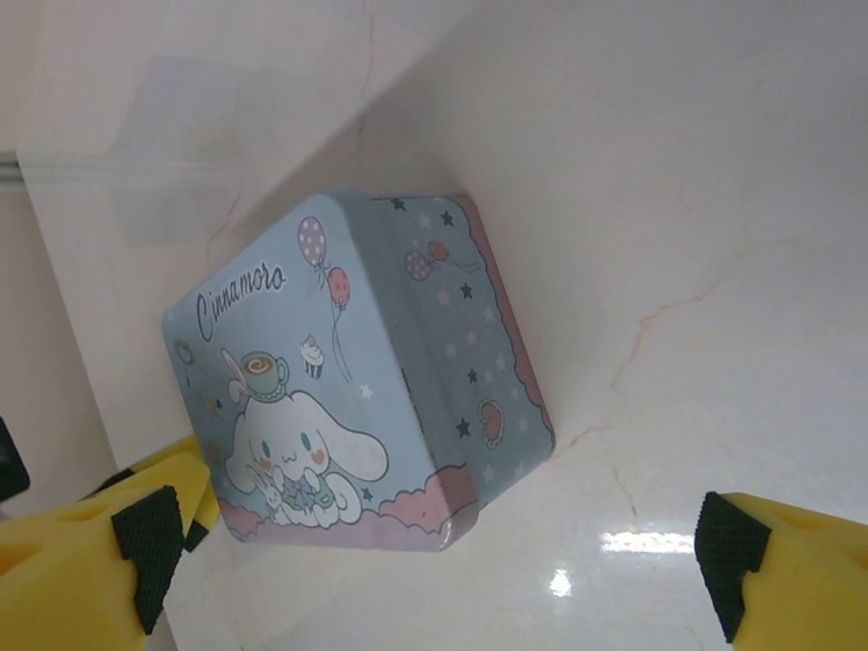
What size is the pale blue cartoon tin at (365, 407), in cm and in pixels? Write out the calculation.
Actual size ≈ 12.5 cm
Endpoints: (297, 206), (413, 548)
Apparent size = √((413 − 297)² + (548 − 206)²) = 361 px
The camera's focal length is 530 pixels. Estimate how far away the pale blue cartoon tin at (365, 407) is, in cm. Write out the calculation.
Distance from the camera = focal length × actual size / apparent size = 530 × 12.5 / 361 = 18.4 cm
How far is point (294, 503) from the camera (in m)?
0.23
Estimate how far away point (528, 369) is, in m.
0.22
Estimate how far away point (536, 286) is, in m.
0.22
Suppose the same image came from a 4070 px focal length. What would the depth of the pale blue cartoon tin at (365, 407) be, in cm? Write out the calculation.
Distance from the camera = focal length × actual size / apparent size = 4070 × 12.5 / 361 = 140.9 cm
